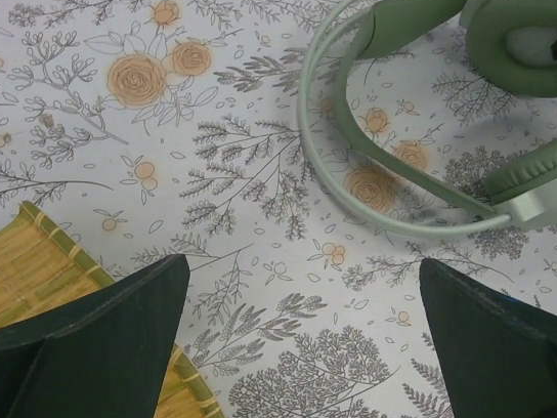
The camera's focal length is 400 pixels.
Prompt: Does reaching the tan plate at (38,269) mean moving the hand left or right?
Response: left

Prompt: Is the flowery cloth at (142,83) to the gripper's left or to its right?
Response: left

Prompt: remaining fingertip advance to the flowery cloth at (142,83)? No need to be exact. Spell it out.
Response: seventeen centimetres

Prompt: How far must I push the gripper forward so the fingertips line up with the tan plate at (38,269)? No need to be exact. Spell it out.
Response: four centimetres

